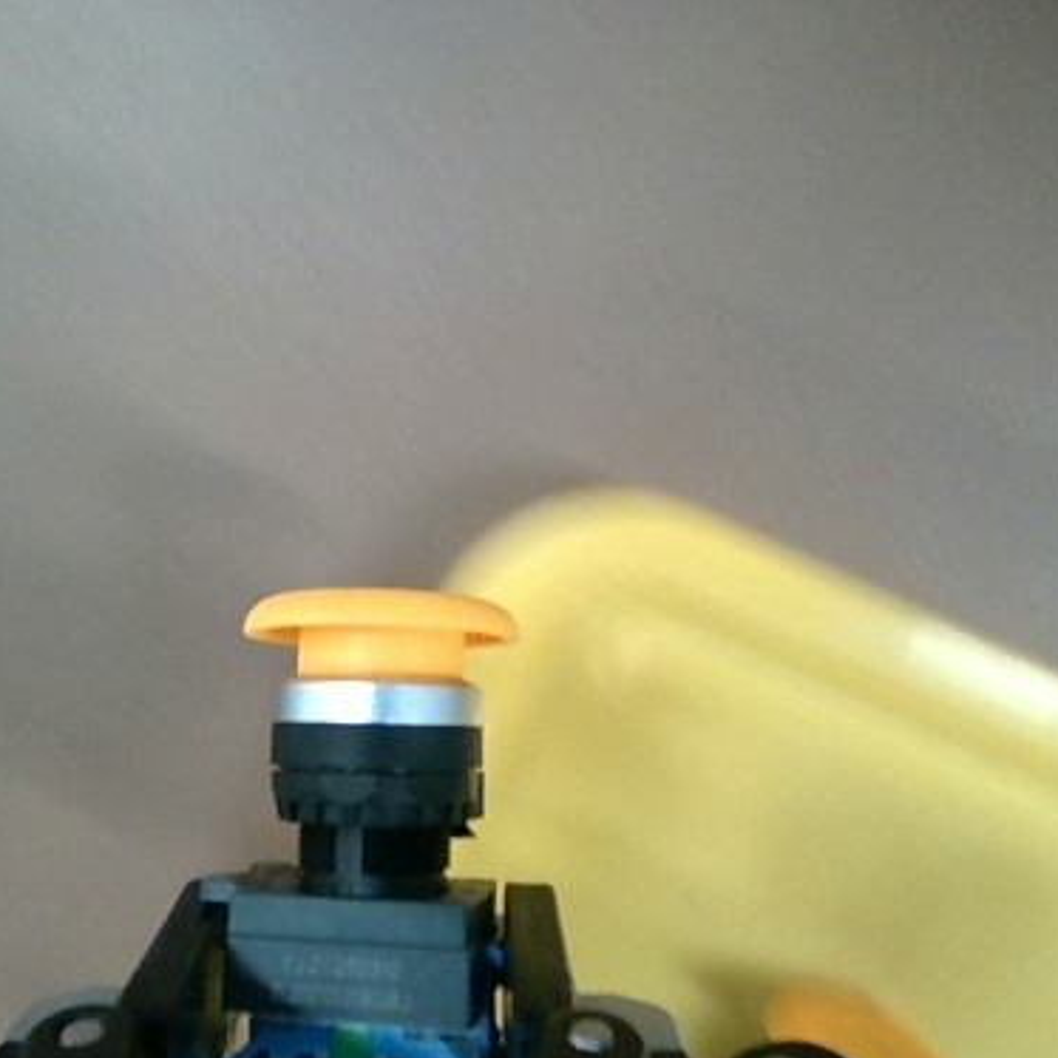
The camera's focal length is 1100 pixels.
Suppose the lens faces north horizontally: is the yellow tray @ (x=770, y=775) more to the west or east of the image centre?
east
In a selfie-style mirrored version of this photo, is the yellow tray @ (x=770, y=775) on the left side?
yes
